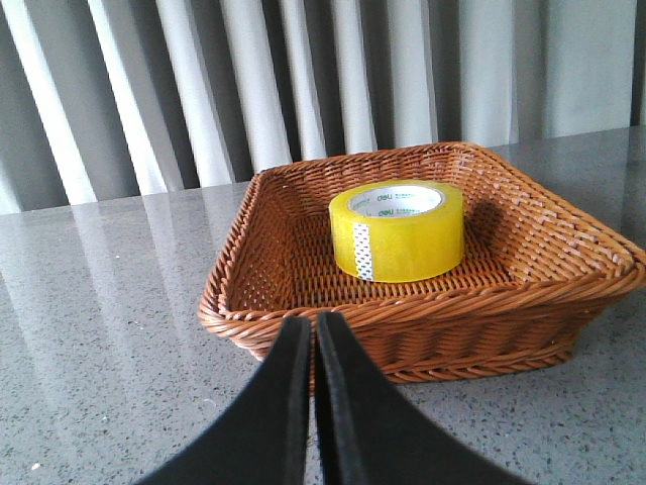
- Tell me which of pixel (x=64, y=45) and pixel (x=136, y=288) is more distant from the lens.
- pixel (x=64, y=45)
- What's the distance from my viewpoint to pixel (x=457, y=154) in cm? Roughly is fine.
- approx. 54 cm
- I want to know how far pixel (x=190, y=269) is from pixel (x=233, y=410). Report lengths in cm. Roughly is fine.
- approx. 44 cm
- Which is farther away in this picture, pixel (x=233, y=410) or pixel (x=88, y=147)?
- pixel (x=88, y=147)
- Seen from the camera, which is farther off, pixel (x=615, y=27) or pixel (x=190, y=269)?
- pixel (x=615, y=27)
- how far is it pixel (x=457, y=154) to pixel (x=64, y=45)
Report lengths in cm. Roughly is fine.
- approx. 57 cm
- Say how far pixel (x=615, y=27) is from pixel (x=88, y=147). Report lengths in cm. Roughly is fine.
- approx. 79 cm
